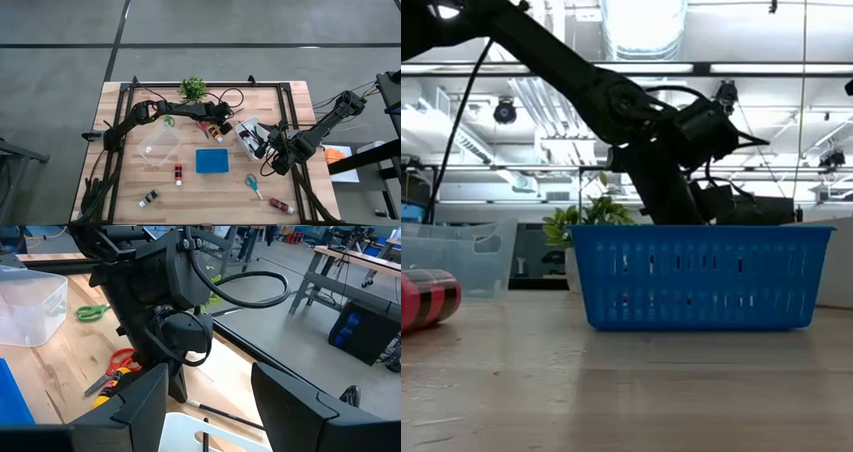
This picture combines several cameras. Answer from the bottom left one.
1. is the white bin at pixel (179,438) further away than 18 cm from cam
[A] Yes [B] No
[A] Yes
2. Straight-line distance, pixel (307,287) to pixel (181,432)?
[A] 652.7 cm [B] 301.0 cm
[B] 301.0 cm
3. Does pixel (277,324) or pixel (129,248) sit farther from the camera?
[A] pixel (129,248) [B] pixel (277,324)
[B] pixel (277,324)
4. In terms of distance from the camera, by what margin does pixel (307,287) exceed pixel (8,400)?
[A] 511.8 cm [B] 130.8 cm [C] 258.8 cm [D] 1012.1 cm
[C] 258.8 cm
5. Measure pixel (373,321) to the white bin at pixel (179,438), straight line.
[A] 520.4 cm [B] 264.8 cm
[B] 264.8 cm
6. Looking at this photo, what's the depth of pixel (373,321)?
[A] 373.2 cm [B] 227.6 cm
[B] 227.6 cm
7. What depth would a depth sensor at the camera report for pixel (50,432)?
[A] 5.7 cm [B] 3.4 cm
[B] 3.4 cm
8. Range to pixel (181,432)?
[A] 15.3 cm [B] 25.1 cm
[B] 25.1 cm
